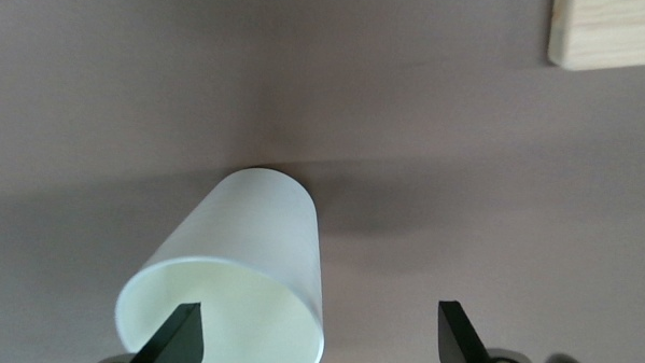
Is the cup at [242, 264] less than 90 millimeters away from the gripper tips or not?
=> Yep
